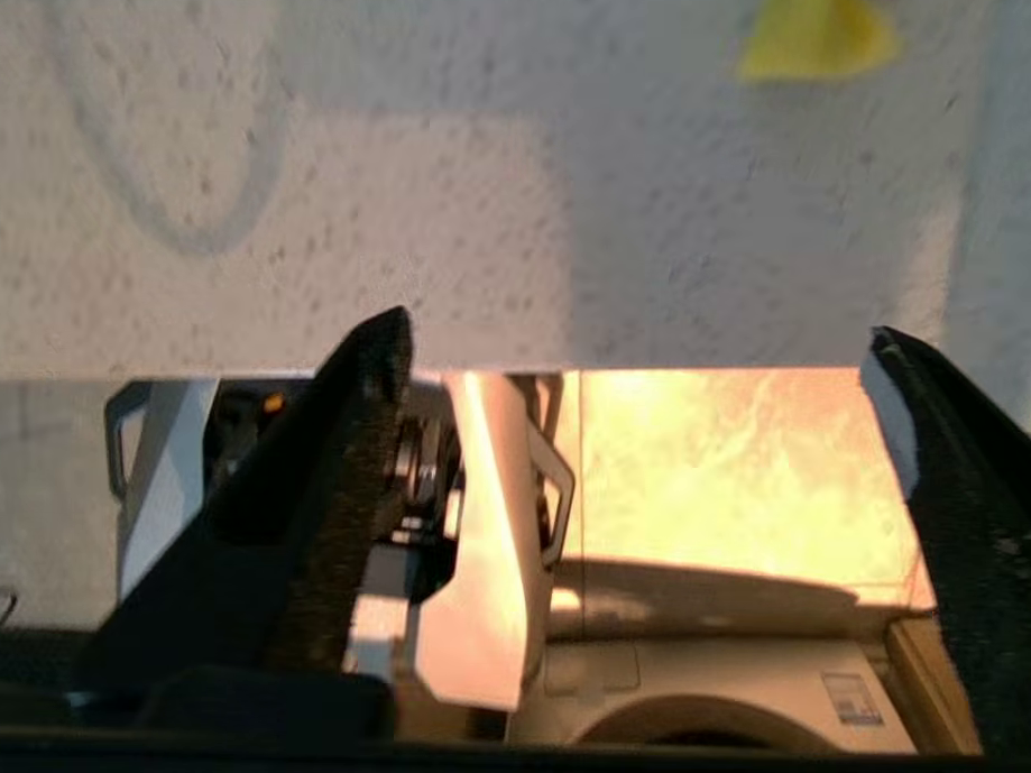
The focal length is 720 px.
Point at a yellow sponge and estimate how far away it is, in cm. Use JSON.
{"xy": [825, 36], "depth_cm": 17.9}
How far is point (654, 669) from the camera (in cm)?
126.3
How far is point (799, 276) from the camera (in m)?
0.20
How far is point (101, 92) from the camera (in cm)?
18.2
